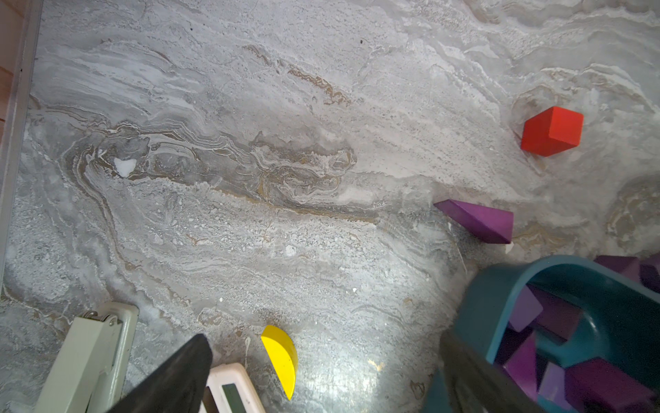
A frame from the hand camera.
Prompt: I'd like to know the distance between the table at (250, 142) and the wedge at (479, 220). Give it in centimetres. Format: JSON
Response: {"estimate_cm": 22.0}

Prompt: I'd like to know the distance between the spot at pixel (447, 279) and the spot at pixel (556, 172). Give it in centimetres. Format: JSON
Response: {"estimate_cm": 15.4}

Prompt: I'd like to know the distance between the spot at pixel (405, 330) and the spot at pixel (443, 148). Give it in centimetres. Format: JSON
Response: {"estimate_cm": 17.0}

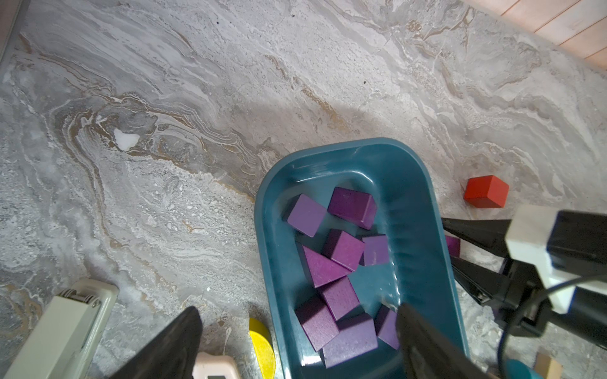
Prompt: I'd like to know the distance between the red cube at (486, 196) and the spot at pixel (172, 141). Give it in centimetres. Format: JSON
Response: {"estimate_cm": 35.7}

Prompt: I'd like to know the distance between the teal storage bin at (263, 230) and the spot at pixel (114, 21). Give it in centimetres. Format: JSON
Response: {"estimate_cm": 23.9}

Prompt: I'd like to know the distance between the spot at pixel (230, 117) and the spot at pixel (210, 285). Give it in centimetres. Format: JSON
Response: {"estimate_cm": 15.8}

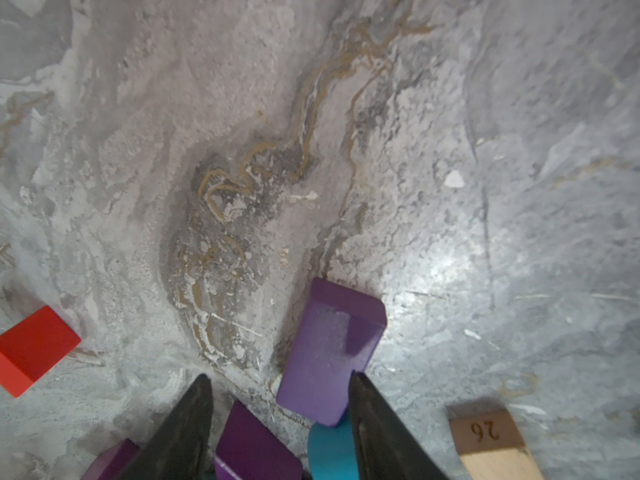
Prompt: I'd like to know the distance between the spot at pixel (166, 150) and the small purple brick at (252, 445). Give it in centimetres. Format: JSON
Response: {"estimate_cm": 14.6}

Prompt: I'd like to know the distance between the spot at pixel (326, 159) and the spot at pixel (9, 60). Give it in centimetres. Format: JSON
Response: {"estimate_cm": 13.6}

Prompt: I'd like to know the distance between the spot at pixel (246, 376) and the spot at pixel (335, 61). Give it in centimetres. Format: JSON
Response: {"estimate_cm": 14.2}

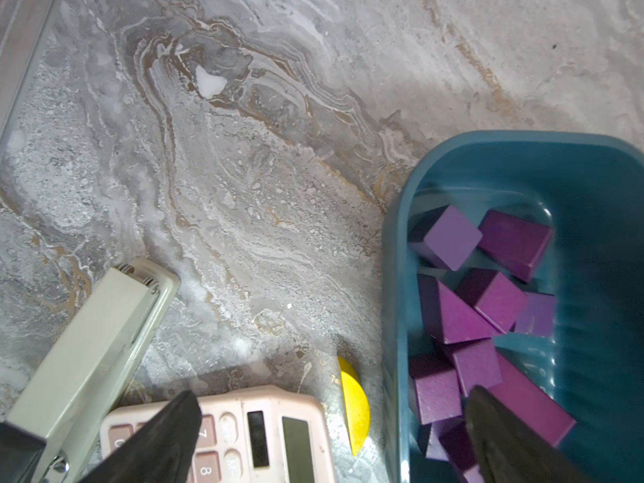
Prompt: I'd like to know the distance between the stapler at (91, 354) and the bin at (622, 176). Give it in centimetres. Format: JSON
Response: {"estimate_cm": 31.0}

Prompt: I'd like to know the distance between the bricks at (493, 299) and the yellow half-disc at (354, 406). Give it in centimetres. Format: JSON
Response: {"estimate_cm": 11.0}

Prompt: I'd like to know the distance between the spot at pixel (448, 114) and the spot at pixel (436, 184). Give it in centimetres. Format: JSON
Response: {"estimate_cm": 5.2}

